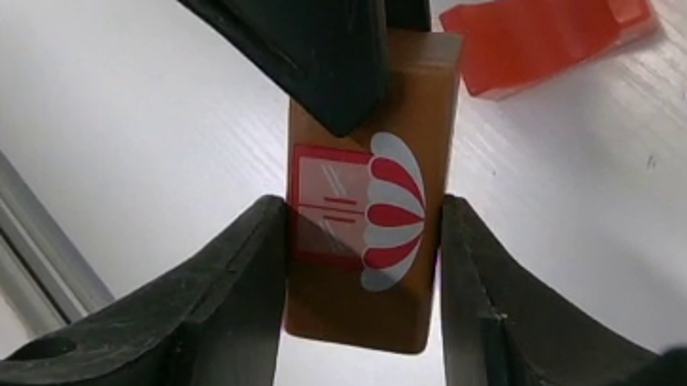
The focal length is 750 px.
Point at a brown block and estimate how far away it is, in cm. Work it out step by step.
Location: (364, 190)
Endpoints: (288, 176), (442, 196)
Apparent span = sqrt((442 - 288)^2 + (196 - 176)^2) = 155 px
Actual span: about 2.8 cm
Depth = focal length * actual span / apparent span = 750 * 2.8 / 155 = 13.5 cm
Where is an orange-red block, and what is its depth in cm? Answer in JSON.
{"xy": [523, 36], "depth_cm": 24.4}
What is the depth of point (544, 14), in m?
0.243
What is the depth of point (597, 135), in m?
0.245
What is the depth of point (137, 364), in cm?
6.7
